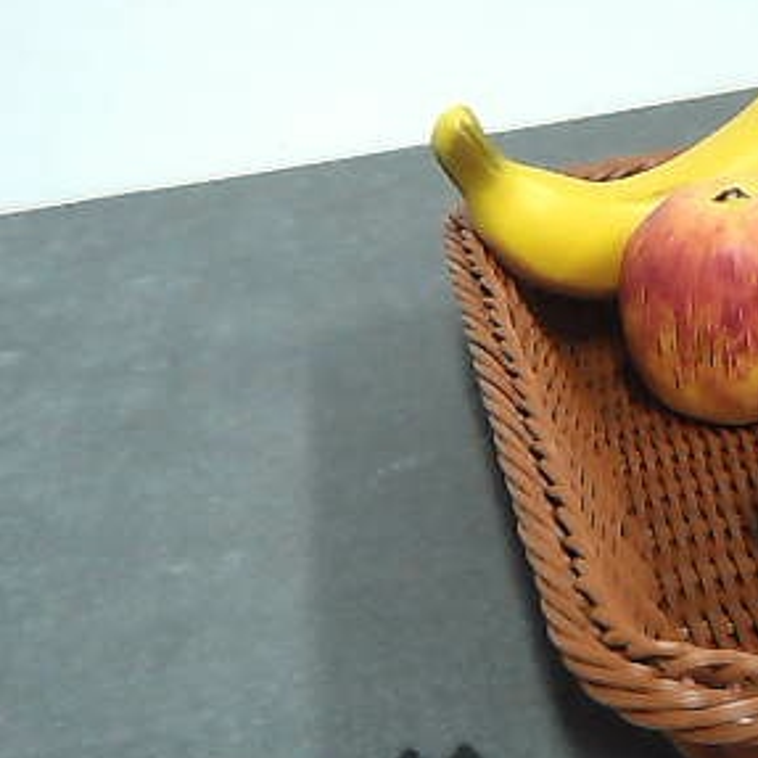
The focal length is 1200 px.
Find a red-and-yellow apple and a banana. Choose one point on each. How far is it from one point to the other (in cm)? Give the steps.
Red-and-yellow apple: at (732, 270), depth ≈ 34.3 cm
Banana: at (558, 228), depth ≈ 39.3 cm
Gap across the image ≈ 5.1 cm
Depth gap = 39.3 − 34.3 = 5.0 cm
Total distance = √(gap across the image² + depth gap²) = √(5.1² + 5.0²) = 7.1 cm
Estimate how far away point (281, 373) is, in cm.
47.8
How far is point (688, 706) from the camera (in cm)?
20.9
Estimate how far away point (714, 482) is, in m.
0.35
